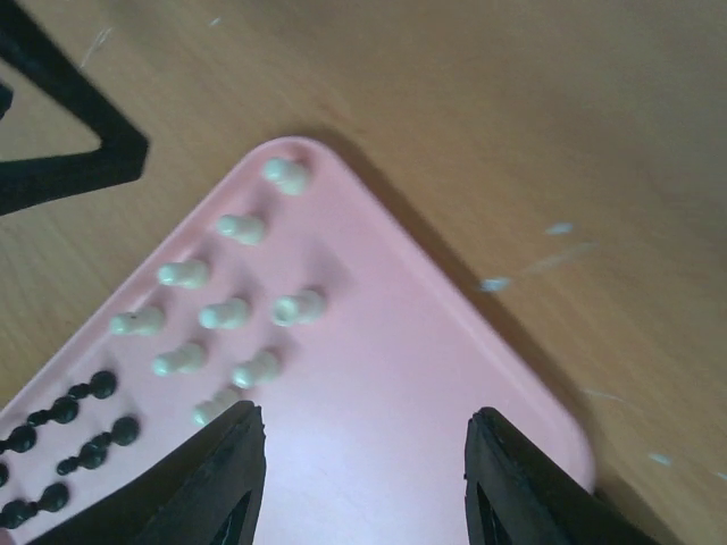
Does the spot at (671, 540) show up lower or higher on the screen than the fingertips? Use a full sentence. The spot at (671, 540) is lower in the image.
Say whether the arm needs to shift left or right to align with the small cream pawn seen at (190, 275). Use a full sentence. Relative to my fingers, the small cream pawn seen at (190, 275) is on my left.
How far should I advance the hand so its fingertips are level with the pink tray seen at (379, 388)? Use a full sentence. Ignoring sideways offset, the pink tray seen at (379, 388) is ahead of the fingertips along the gripper's pointing direction by 9.8 centimetres.
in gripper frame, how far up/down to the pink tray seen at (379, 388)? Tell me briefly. Go 7.3 centimetres down.
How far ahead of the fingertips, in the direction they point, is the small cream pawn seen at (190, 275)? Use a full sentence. Along the tool axis, the small cream pawn seen at (190, 275) sits beyond the tool tip by 13.1 centimetres.
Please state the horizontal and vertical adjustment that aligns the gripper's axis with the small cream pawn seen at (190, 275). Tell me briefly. Move 9.2 centimetres to the left and 2.8 centimetres down.
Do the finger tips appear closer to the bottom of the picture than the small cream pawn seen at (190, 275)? Yes.
